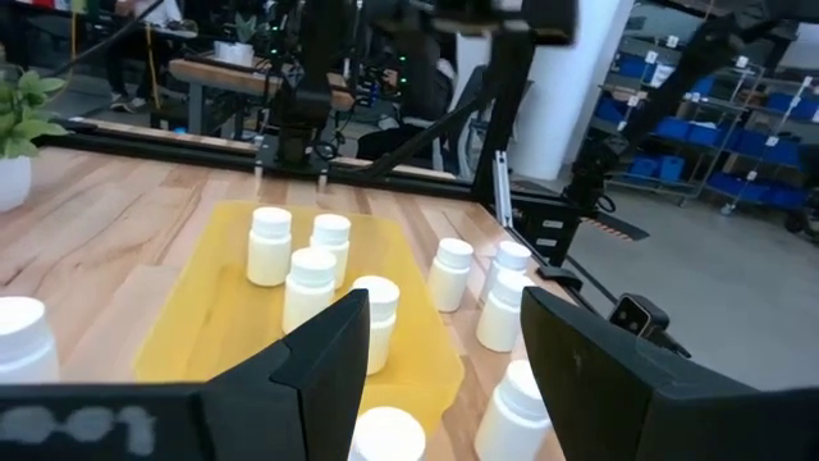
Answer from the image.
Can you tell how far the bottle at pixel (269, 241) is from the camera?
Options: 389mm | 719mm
389mm

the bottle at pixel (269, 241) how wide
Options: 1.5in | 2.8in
1.5in

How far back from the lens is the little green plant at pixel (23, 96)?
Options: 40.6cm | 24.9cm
40.6cm

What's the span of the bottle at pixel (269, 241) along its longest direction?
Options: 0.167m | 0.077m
0.077m

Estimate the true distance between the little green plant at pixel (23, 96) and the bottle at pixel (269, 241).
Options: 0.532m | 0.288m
0.288m

